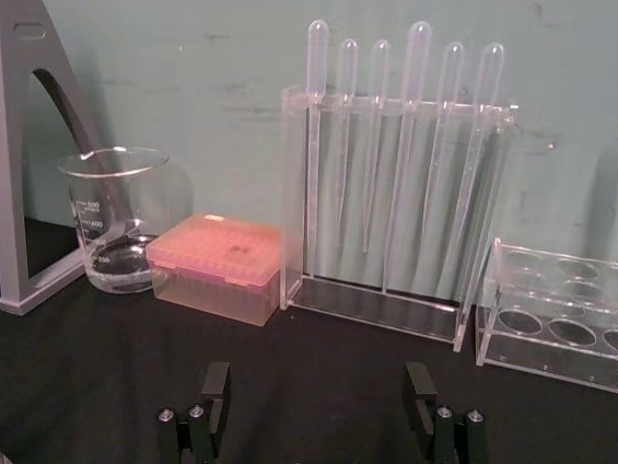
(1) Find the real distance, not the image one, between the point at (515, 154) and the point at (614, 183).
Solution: about 7.2 cm
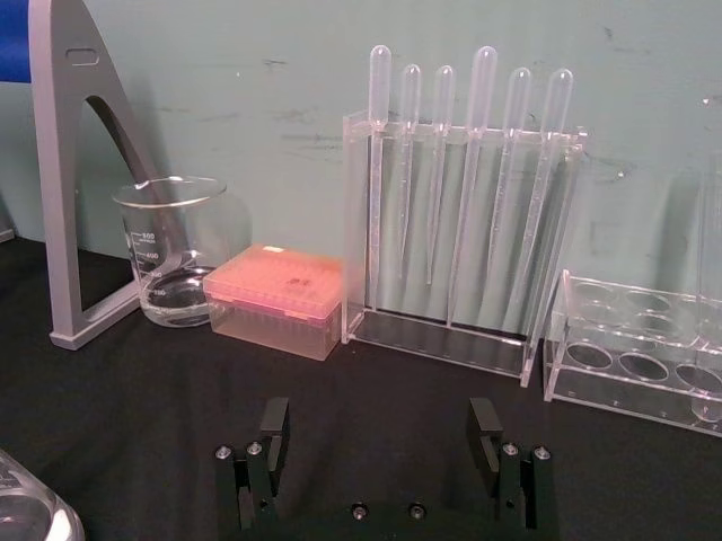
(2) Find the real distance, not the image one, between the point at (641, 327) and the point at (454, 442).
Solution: about 16.1 cm
